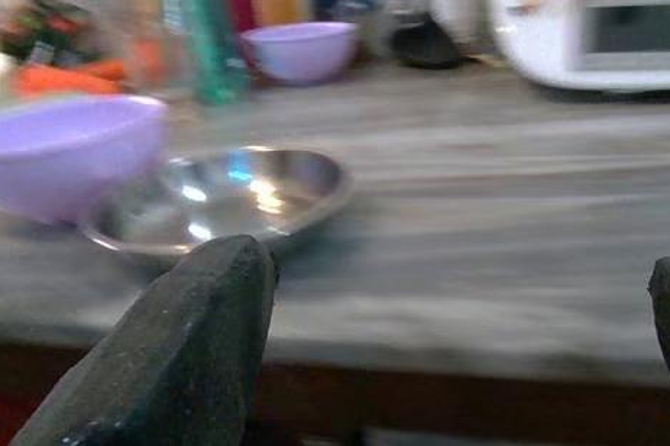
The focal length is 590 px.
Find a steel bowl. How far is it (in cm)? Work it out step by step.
Position in the image: (220, 197)
Edges: (93, 215), (348, 195)
Size in pixels = sqrt((348 - 93)^2 + (215 - 195)^2) = 256 px
Real size: about 15.1 cm
Distance from the camera = focal length * real size / size in pixels = 590 * 15.1 / 256 = 34.8 cm
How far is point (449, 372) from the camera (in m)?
0.257
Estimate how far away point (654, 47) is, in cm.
54.3
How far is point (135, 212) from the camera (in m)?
0.359
